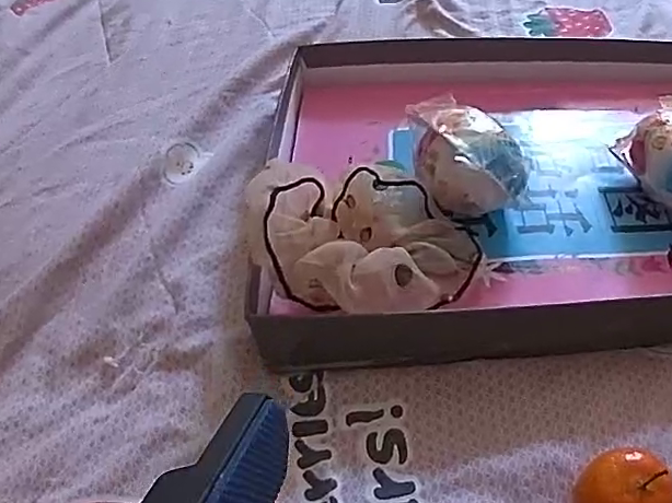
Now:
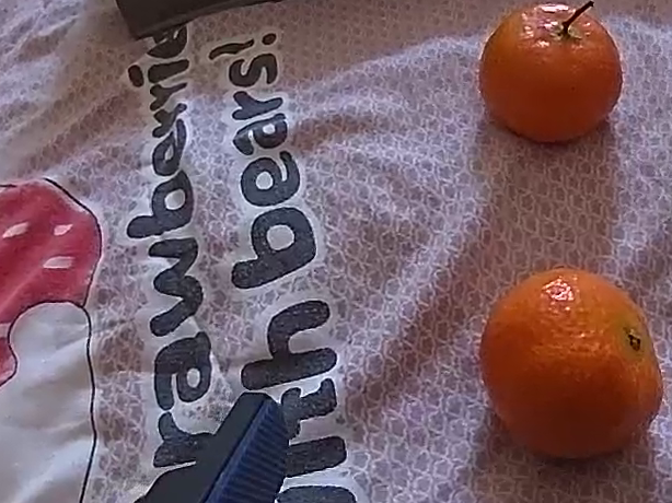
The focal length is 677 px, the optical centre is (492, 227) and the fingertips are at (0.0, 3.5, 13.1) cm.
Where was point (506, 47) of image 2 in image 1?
[598, 492]
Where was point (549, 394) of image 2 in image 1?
out of view
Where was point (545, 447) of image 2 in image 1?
out of view
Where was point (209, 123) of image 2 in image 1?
[356, 499]
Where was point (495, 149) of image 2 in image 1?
out of view
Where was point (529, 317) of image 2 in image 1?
out of view
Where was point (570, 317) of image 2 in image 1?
out of view
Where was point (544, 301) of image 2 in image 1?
out of view
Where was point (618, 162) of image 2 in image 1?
out of view
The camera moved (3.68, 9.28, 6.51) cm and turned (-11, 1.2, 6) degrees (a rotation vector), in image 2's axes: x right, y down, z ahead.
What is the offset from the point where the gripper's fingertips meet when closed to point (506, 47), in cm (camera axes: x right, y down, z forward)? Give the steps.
Match in image 1: (598, 492)
Lens distortion: too large to triangulate
Depth by eye ~ 17.3 cm
Right of the camera = (x - centre x) * depth / focal length = (506 - 492) * 17.3 / 677 = 0.4 cm
Down from the camera = (y - centre y) * depth / focal length = (47 - 227) * 17.3 / 677 = -4.6 cm
Offset = (right, down, depth) - fingertips = (0.4, -4.6, 17.3) - (0.0, 3.5, 13.1) = (0.4, -8.1, 4.2) cm
Between the fingers? no
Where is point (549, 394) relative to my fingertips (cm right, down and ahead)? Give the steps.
Match in image 1: out of view, so can't triangulate
Depth by eye ~ 12.4 cm
Right of the camera = (x - centre x) * depth / focal length = (549 - 492) * 12.4 / 677 = 1.0 cm
Down from the camera = (y - centre y) * depth / focal length = (394 - 227) * 12.4 / 677 = 3.1 cm
Offset = (right, down, depth) - fingertips = (1.0, 3.1, 12.4) - (0.0, 3.5, 13.1) = (1.0, -0.4, -0.7) cm
Between the fingers? yes
